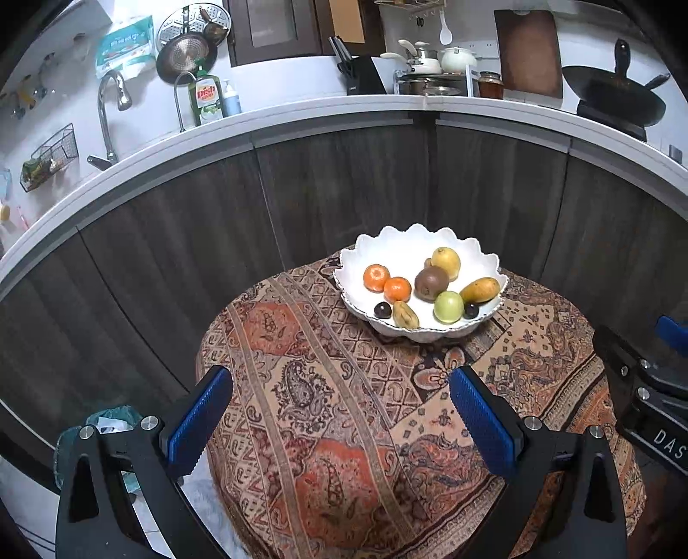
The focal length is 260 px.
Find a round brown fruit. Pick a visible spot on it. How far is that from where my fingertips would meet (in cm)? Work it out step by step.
Where the fingertips would meet: at (340, 360), depth ≈ 13.1 cm
Round brown fruit: at (431, 282), depth ≈ 40.7 cm
Ahead = object depth - fingertip depth = 40.7 - 13.1 = 27.6 cm
Right of the fingertips ≈ 14.6 cm
Down from the fingertips ≈ -5.0 cm
Straight-line distance = √(ahead² + right² + down²) = √(27.6² + 14.6² + (-5.0)²) = 31.6 cm
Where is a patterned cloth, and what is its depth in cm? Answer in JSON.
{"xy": [326, 413], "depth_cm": 30.5}
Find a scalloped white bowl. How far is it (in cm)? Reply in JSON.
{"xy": [412, 240], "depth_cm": 51.5}
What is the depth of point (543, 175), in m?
0.360
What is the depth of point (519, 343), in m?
0.338
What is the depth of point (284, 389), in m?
0.337
